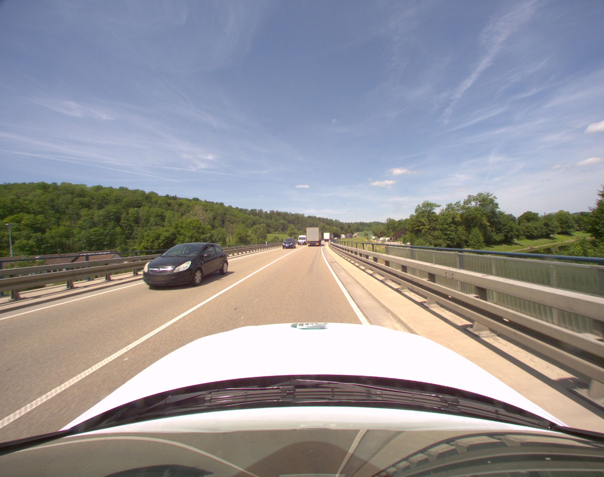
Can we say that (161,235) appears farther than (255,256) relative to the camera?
Yes

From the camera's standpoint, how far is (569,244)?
20.5 meters

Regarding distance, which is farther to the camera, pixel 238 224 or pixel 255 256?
pixel 238 224

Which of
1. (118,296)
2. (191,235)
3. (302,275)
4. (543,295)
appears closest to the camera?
(543,295)

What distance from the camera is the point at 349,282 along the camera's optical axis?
24.9 feet

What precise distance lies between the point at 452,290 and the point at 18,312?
8.50m

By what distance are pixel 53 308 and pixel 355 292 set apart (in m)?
7.22

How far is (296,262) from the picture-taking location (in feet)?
47.0

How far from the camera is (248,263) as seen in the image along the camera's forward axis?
1473 cm

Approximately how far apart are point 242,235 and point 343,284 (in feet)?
221

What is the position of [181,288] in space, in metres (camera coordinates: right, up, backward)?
(-3.89, -1.59, -7.03)

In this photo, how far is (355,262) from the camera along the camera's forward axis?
12398 millimetres

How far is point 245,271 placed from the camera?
35.2 feet

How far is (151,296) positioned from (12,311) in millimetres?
2496

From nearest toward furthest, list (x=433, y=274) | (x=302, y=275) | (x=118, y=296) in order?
(x=433, y=274), (x=118, y=296), (x=302, y=275)

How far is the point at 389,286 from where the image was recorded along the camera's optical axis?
6.24 metres

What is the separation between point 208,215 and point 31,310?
75662mm

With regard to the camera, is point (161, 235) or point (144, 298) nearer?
point (144, 298)

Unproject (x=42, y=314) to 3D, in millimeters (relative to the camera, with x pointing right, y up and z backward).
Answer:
(-5493, -1588, -4702)

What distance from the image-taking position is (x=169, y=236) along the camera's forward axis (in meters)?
68.6

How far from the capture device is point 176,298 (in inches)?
234

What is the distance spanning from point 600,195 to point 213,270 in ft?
90.9

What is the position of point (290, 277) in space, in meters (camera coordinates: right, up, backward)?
(-0.61, -1.55, -8.93)
